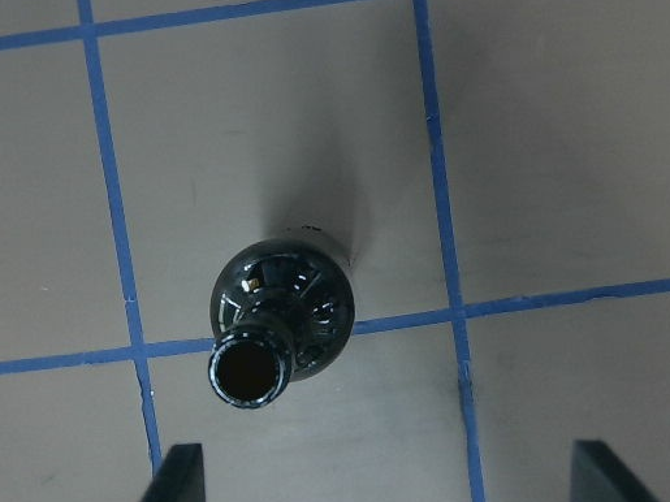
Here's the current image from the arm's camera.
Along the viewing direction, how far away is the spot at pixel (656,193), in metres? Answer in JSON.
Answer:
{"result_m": 0.438}
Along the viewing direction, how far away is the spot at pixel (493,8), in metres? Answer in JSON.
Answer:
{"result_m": 0.425}
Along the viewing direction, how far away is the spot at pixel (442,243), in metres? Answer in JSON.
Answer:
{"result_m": 0.445}
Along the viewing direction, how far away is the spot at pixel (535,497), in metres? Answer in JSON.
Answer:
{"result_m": 0.466}
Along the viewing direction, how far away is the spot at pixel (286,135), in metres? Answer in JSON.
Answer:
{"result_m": 0.439}
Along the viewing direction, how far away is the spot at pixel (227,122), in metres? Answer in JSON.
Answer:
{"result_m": 0.439}
